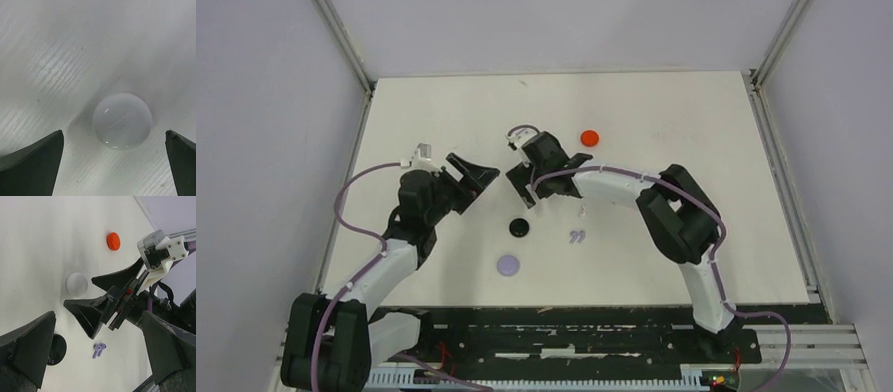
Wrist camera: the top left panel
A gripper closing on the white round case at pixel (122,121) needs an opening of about 5.1 cm.
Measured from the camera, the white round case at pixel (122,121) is 16.4 cm away.
